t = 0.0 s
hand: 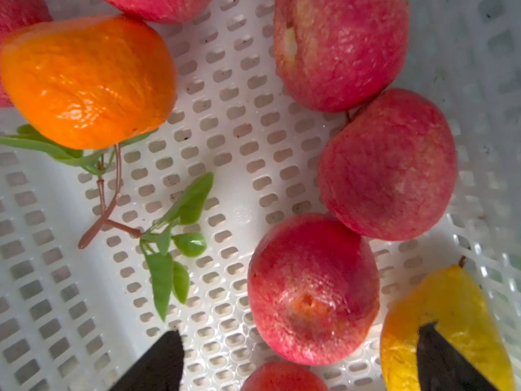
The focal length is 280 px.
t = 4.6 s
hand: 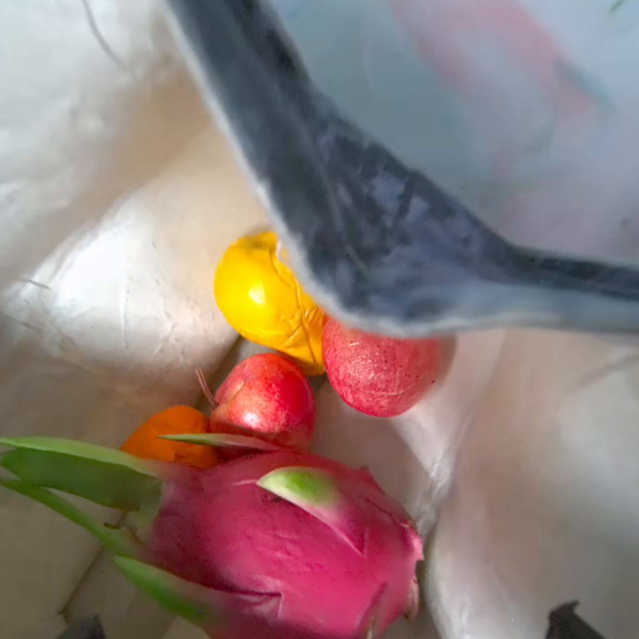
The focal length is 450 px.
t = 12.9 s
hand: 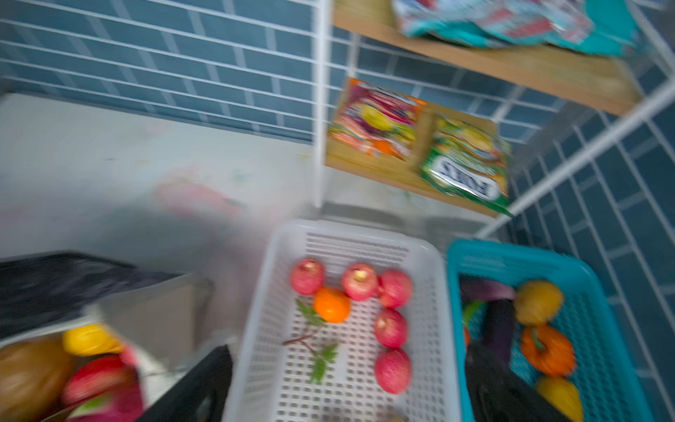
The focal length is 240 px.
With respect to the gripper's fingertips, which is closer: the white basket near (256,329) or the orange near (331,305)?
the white basket

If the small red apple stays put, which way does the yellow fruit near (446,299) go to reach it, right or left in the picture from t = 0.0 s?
left

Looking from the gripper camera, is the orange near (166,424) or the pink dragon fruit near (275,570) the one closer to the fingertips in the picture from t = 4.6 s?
the pink dragon fruit

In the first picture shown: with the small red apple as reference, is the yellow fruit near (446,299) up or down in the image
down

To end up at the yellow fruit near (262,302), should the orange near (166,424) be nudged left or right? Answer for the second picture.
right

